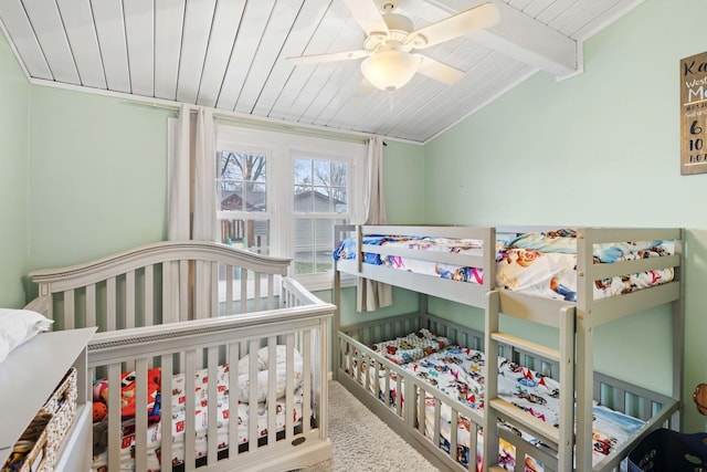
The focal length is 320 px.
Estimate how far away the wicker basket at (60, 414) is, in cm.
100.9
